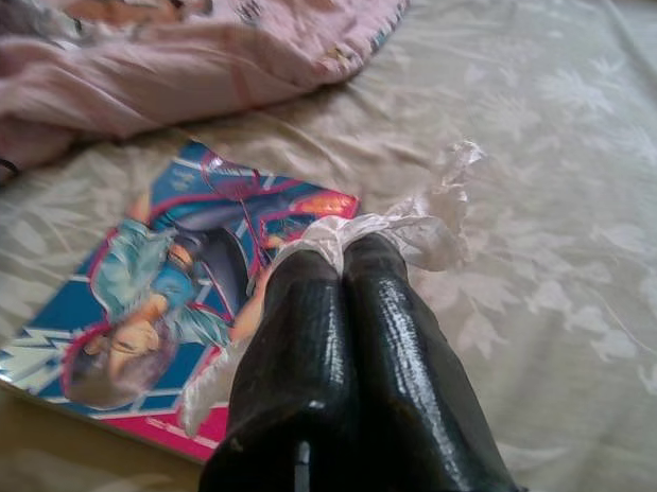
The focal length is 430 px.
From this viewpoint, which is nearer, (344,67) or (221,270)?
(221,270)

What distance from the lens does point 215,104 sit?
1.317 feet

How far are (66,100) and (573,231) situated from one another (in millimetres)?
428

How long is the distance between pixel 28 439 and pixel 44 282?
10.0 cm

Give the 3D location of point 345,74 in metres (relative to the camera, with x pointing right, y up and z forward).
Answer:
(0.018, 0.187, 0.463)

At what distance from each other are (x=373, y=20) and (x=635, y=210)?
400mm

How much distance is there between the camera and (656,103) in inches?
19.96

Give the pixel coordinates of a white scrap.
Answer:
[418, 217]

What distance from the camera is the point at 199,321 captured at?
0.26 metres

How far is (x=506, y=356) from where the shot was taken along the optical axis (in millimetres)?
268

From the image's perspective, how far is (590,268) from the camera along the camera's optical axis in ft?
1.06

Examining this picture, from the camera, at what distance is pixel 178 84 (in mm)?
379

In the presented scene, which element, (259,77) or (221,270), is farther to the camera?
(259,77)

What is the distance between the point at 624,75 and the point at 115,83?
1.992 feet

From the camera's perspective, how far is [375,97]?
476 mm

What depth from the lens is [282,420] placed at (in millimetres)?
65

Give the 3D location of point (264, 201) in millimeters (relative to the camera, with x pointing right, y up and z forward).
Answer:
(-50, 35, 335)

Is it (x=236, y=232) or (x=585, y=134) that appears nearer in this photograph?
(x=236, y=232)
